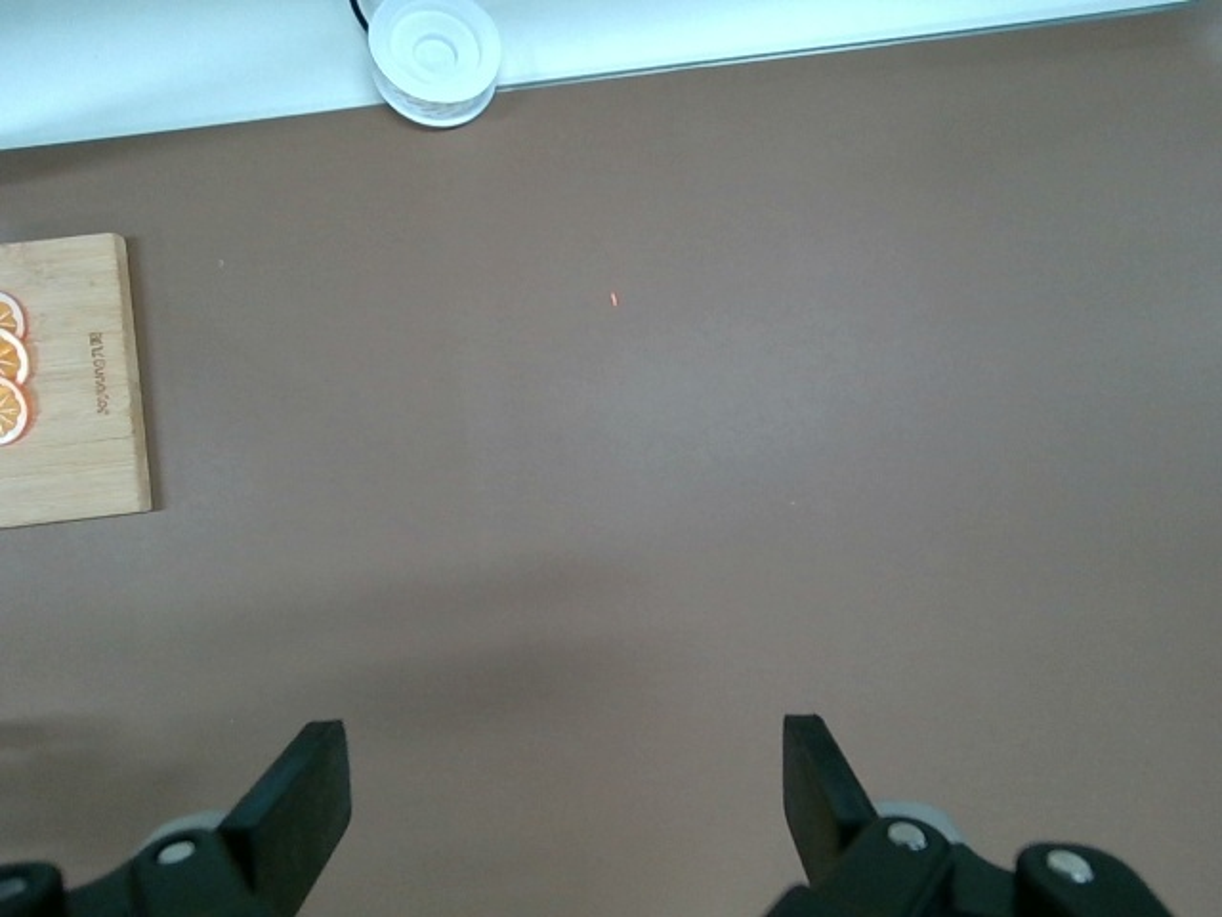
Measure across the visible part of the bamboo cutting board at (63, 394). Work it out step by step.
Physical size ~ 23.8 cm
Edges: (49, 241), (76, 519)
Size in pixels = sqrt((76 - 49)**2 + (519 - 241)**2) = 279 px
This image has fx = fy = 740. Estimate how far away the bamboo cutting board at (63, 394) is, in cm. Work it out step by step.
Distance from the camera = focal length * physical size / size in pixels = 740 * 23.8 / 279 = 63.1 cm
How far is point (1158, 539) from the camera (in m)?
0.63
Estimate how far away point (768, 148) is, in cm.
64.0
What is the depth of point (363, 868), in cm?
62.2
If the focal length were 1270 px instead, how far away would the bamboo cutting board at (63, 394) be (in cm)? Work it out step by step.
Distance from the camera = focal length * physical size / size in pixels = 1270 * 23.8 / 279 = 108.3 cm
